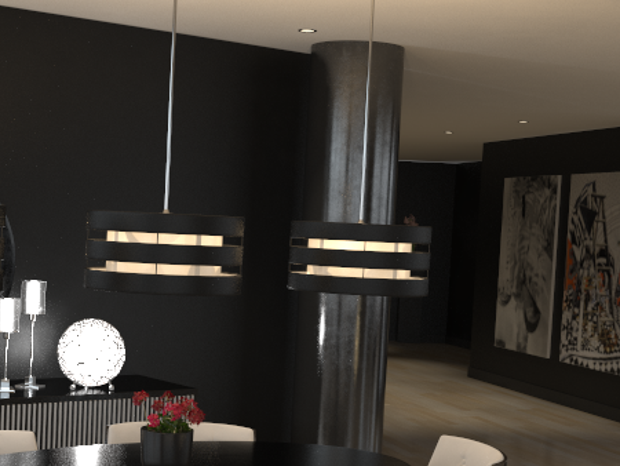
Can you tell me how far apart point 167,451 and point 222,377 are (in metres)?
3.25

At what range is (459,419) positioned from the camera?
11020 millimetres

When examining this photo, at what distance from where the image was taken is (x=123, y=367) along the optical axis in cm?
684

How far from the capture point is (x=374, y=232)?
4.44 m

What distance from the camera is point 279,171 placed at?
7539 millimetres

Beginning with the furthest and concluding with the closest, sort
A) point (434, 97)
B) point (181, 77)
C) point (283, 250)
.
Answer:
point (434, 97), point (283, 250), point (181, 77)

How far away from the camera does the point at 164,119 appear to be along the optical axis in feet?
22.9

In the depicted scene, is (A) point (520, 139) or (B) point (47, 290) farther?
(A) point (520, 139)

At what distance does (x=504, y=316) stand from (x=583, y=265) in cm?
165

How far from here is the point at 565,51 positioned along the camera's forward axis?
7258 millimetres

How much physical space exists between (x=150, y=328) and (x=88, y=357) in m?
0.91

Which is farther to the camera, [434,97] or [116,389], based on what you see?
[434,97]

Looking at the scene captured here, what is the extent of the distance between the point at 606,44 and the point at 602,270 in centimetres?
517

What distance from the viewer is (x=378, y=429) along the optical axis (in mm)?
7231

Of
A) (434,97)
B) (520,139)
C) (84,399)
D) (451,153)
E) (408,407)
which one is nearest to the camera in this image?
(84,399)

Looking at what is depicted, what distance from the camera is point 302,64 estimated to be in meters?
7.63

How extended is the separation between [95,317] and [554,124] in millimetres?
6388

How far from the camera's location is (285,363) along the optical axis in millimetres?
7631

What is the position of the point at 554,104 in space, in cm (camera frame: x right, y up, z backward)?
(195, 102, -1006)

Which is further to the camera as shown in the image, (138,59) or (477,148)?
(477,148)

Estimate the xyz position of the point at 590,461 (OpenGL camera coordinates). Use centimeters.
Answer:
(210, -172, -932)

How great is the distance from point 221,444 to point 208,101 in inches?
113

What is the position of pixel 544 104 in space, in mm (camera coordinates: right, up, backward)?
(1876, 1028, -10080)
